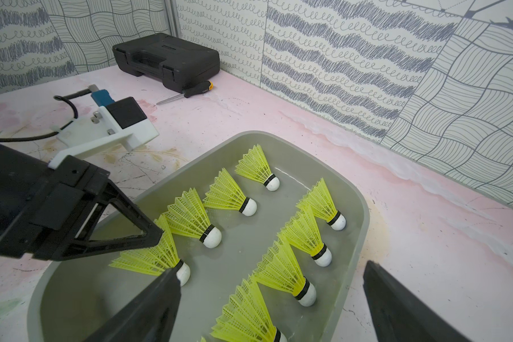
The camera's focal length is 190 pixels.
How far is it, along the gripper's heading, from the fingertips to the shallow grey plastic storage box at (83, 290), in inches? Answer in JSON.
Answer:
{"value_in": 2.6}
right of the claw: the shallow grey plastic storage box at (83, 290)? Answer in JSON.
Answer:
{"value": false}
